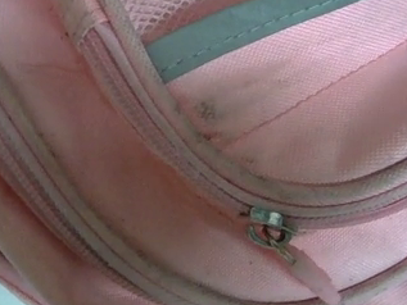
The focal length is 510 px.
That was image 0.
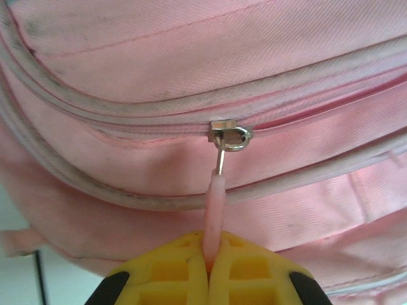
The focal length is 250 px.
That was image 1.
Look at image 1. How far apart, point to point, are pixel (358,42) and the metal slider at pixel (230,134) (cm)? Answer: 5.4 centimeters
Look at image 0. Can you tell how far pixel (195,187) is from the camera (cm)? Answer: 13.2 centimeters
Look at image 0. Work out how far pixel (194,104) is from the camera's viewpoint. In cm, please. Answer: 12.4 centimeters
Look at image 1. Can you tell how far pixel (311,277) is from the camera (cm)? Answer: 6.3 centimeters
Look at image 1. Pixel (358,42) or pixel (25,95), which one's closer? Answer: Pixel (358,42)
